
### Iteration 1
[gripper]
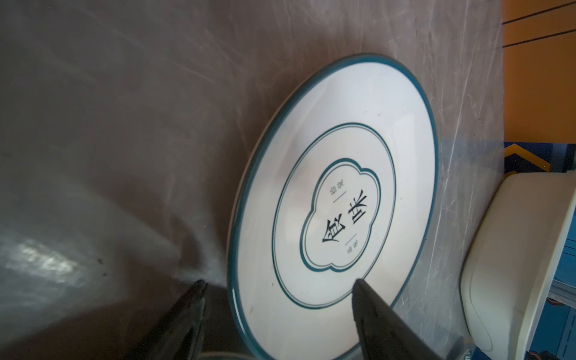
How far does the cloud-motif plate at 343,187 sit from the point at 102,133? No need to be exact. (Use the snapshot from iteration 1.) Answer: 14 cm
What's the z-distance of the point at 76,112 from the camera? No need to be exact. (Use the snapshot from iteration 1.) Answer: 7 cm

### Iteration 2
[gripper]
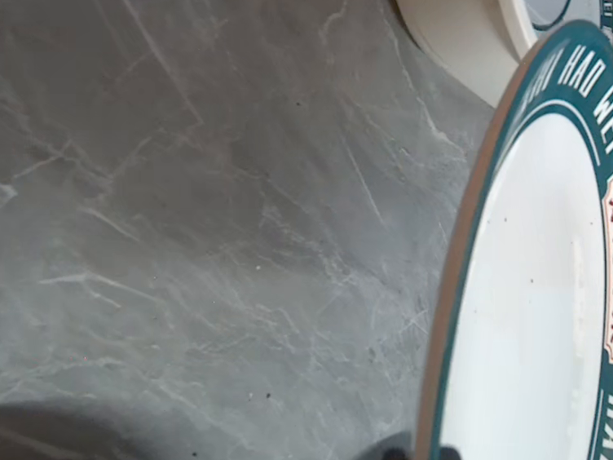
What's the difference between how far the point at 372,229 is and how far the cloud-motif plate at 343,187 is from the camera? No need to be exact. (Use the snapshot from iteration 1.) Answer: 3 cm
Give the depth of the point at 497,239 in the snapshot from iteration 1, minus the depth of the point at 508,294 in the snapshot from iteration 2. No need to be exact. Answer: 22 cm
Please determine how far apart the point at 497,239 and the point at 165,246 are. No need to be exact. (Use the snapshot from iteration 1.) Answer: 51 cm
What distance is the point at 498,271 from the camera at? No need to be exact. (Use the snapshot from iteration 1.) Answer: 33 cm
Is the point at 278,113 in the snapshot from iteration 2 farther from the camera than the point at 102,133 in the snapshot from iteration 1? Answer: yes
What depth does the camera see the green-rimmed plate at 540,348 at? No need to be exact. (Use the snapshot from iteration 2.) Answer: 15 cm
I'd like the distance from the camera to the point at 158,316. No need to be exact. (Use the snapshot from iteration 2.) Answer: 23 cm
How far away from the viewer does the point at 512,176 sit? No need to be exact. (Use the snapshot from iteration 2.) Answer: 12 cm
